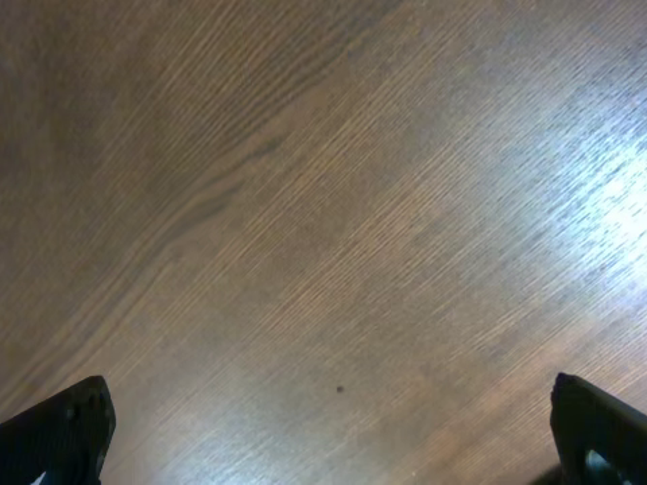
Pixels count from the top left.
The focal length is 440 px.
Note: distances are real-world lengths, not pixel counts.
The estimated distance from pixel 104,81 to pixel 410,241 is 20.0 centimetres.
The camera is separated from pixel 494,109 by 24.2 centimetres.
The straight-line distance between pixel 597,462 and pixel 543,271 is 21.8 centimetres.
Looking at pixel 543,271 and pixel 597,462, the one further back is pixel 543,271.
Of pixel 158,421 and pixel 410,241, the one with the larger depth is pixel 158,421.
The distance from pixel 613,26 to pixel 494,109 is 7.1 centimetres.
